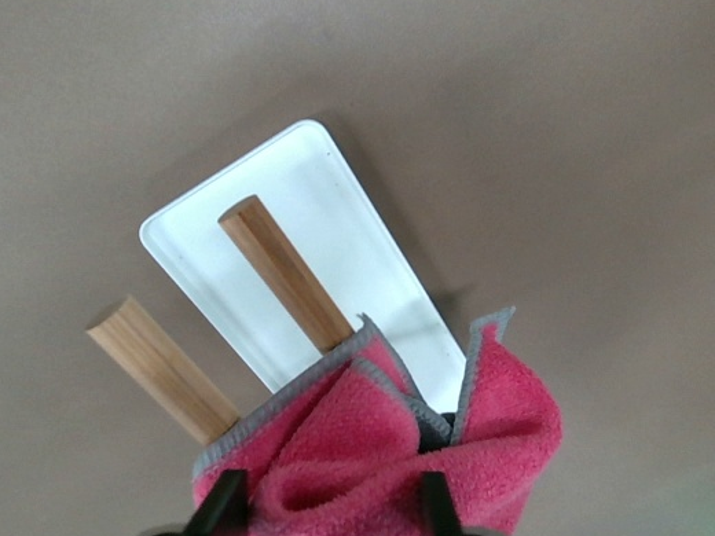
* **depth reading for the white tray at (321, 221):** 27.1 centimeters.
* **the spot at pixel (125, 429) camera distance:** 31.7 centimeters.
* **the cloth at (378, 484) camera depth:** 15.6 centimeters.
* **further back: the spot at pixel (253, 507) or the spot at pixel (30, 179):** The spot at pixel (30, 179).
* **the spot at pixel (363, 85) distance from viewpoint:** 25.2 centimeters.
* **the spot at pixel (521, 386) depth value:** 19.8 centimeters.
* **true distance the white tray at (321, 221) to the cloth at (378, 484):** 14.7 centimeters.
